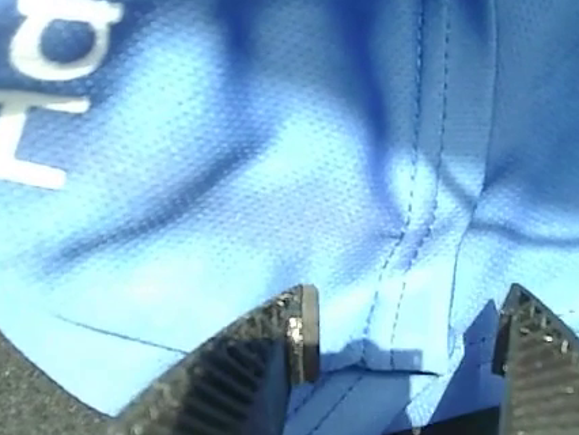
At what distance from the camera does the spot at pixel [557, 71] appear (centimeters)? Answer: 13
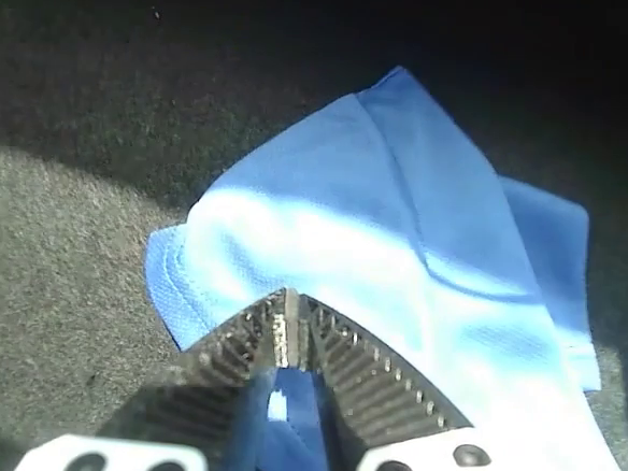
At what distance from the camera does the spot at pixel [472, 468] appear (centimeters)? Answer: 8
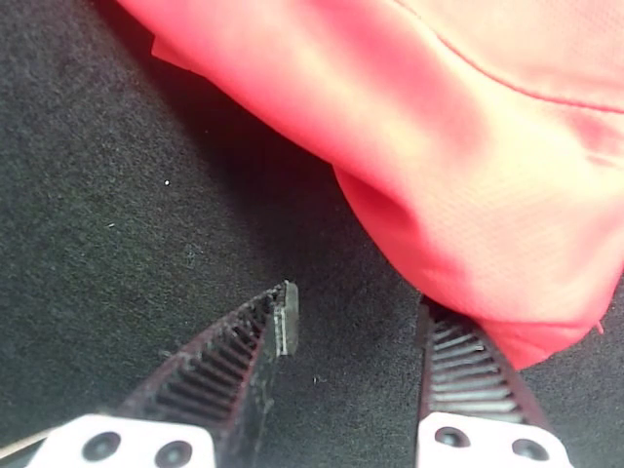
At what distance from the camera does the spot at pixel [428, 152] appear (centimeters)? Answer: 11
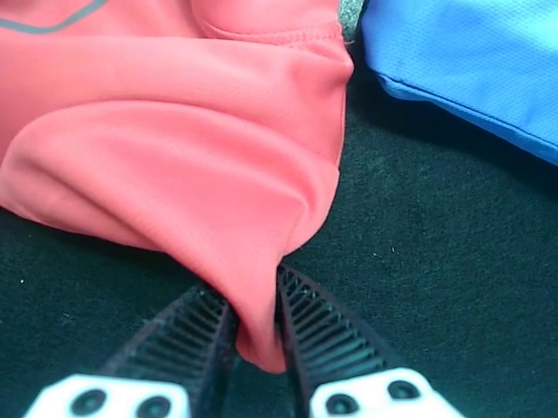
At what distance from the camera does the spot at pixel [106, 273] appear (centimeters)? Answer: 19
